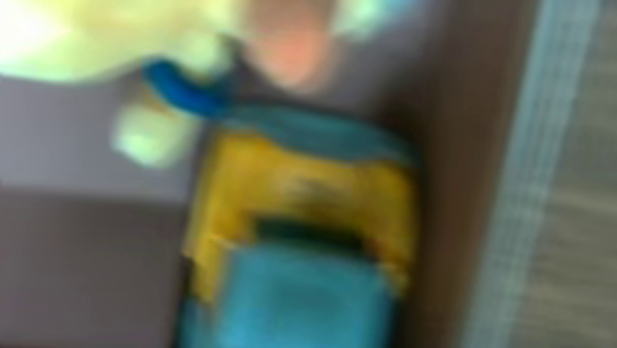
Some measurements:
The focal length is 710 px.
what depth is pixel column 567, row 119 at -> Approximately 0.230 m.
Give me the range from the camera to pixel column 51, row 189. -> Approximately 0.230 m.
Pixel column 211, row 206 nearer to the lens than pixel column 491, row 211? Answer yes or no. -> No.
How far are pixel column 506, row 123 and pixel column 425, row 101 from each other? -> Approximately 0.075 m.
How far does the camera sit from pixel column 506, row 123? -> Approximately 0.143 m.
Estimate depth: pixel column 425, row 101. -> Approximately 0.216 m.
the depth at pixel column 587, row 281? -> Approximately 0.252 m.
